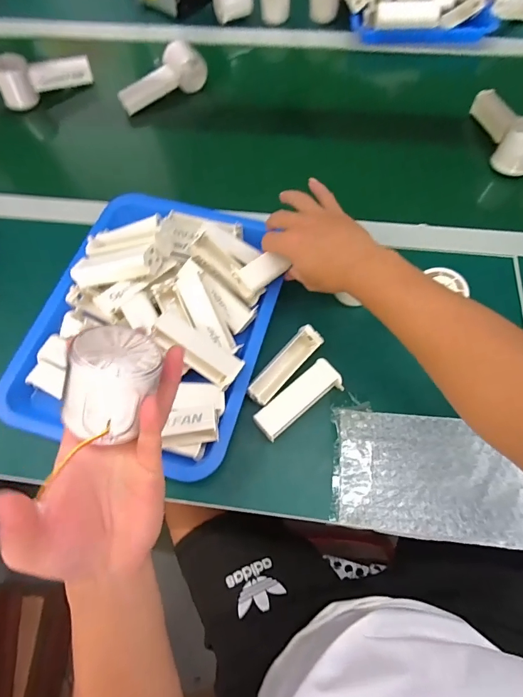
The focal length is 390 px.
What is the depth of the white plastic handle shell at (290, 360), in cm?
44.3
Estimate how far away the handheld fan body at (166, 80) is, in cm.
65.8
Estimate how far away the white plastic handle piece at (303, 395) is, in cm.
43.9
